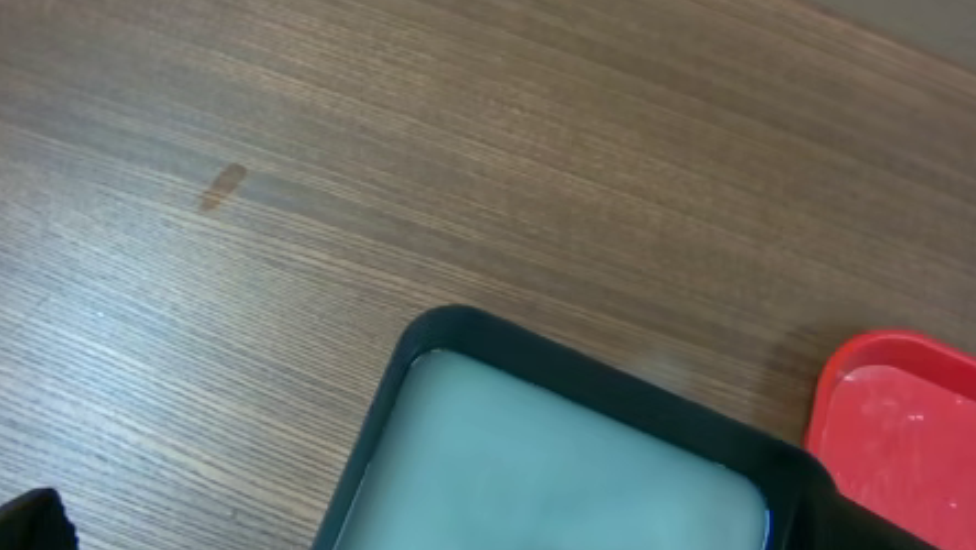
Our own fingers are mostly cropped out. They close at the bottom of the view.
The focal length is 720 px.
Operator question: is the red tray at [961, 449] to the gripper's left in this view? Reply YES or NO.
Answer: NO
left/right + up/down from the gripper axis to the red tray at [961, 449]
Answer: right by 25.2 cm and down by 15.0 cm
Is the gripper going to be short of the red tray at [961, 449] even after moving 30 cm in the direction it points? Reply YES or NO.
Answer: NO
